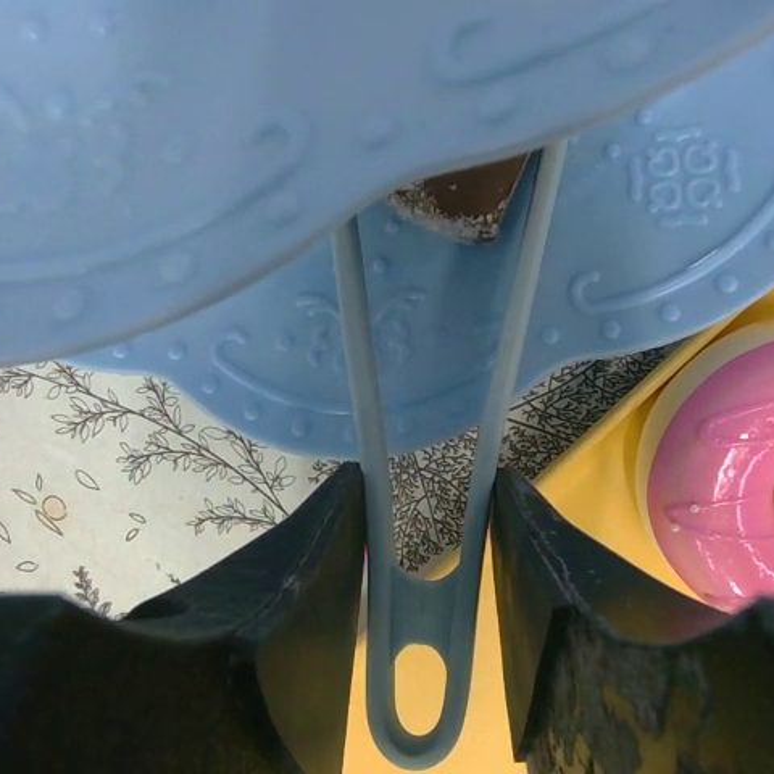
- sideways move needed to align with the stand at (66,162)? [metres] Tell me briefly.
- 0.032m left, approximately.
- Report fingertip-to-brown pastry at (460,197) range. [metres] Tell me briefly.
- 0.059m in a straight line.
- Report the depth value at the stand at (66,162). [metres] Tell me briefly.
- The depth is 0.061m.
